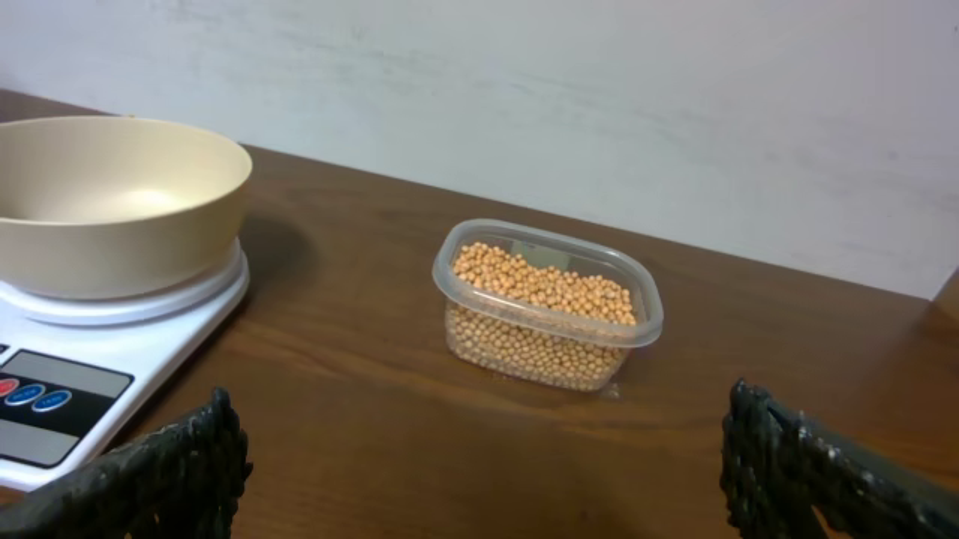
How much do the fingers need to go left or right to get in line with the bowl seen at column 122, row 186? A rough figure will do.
left by 27 cm

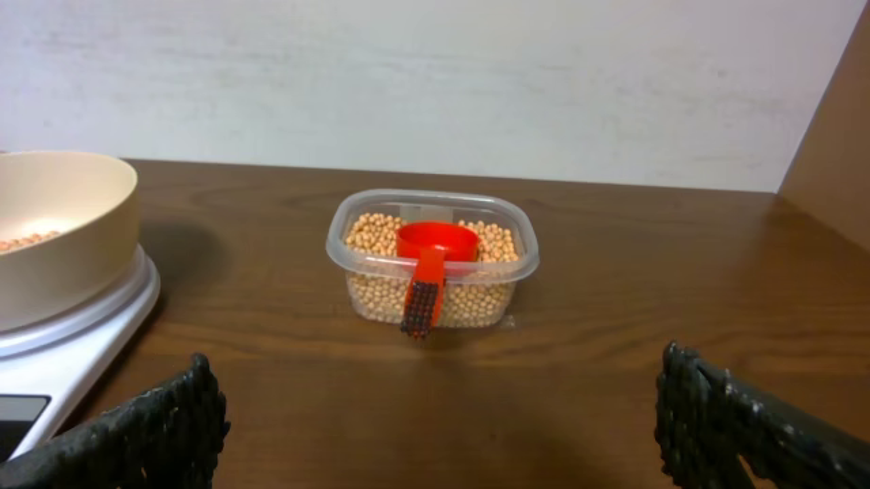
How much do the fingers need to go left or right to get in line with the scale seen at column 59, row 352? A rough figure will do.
left by 24 cm

